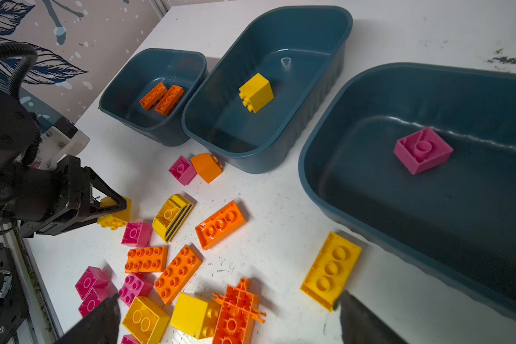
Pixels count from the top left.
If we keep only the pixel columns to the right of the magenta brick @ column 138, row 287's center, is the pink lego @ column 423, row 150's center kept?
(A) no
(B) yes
(B)
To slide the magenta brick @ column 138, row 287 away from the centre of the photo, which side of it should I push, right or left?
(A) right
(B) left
(A)
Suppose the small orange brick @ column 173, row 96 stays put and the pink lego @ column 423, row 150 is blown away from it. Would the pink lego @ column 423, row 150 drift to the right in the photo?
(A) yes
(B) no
(A)
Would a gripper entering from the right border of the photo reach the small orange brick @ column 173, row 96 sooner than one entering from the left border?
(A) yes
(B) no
(B)
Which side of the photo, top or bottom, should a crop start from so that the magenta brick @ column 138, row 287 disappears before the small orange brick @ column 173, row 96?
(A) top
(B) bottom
(B)
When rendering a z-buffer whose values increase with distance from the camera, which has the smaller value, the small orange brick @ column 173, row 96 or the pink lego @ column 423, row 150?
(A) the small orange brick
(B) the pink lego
(B)
